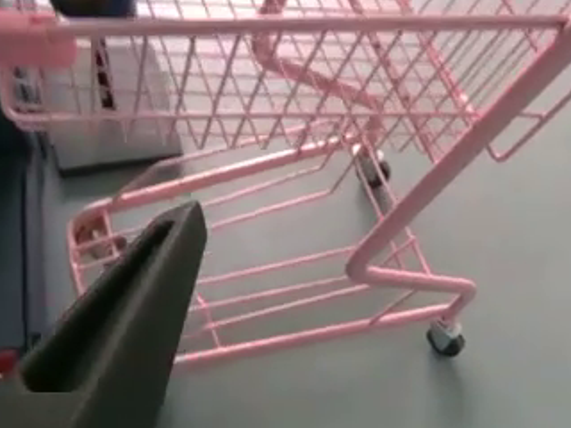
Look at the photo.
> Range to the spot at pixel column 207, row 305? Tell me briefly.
About 101.9cm from the camera.
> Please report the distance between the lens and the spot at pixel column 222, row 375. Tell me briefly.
Close to 97.8cm.
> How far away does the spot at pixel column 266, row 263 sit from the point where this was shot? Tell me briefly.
Estimated at 107.5cm.
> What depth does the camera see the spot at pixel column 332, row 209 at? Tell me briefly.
About 115.0cm.
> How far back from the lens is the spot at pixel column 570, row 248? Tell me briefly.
Close to 121.2cm.
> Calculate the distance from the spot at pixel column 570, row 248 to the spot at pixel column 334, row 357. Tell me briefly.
About 59.9cm apart.
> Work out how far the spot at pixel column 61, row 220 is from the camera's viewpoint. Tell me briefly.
About 109.9cm from the camera.
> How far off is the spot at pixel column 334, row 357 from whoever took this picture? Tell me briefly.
Maybe 101.8cm.
